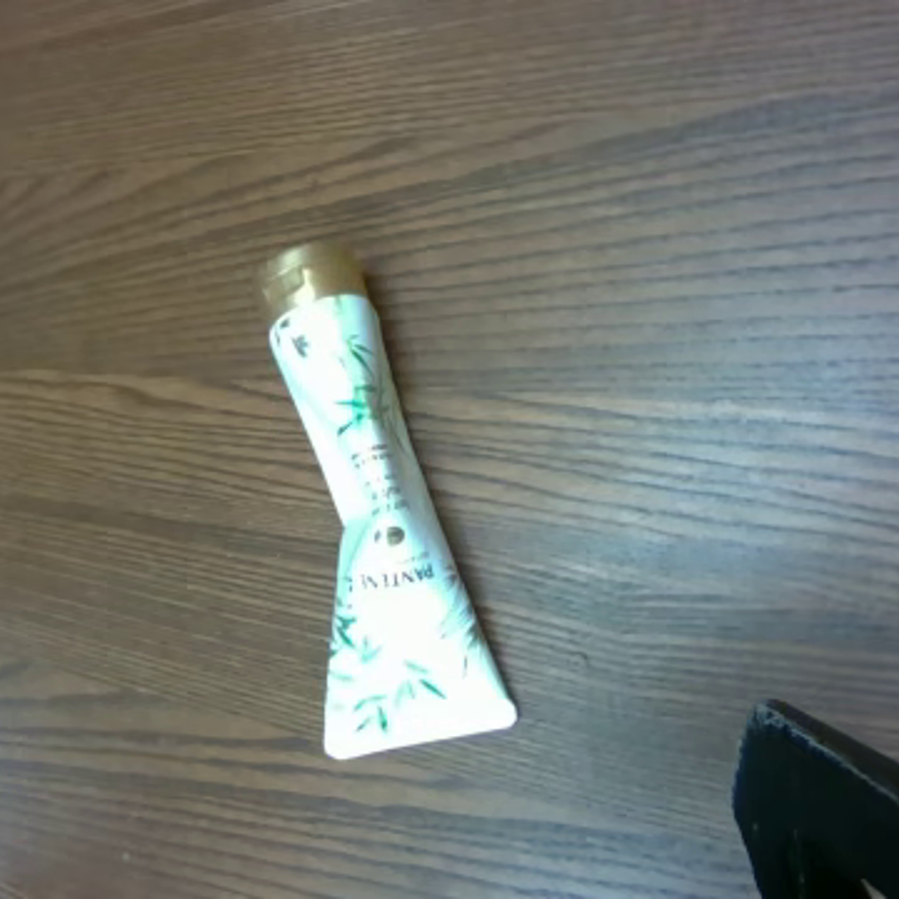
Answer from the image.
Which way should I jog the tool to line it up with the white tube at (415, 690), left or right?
Right.
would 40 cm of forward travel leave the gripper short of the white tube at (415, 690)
No.
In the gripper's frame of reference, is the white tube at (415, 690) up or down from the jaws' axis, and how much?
14.9 cm down.
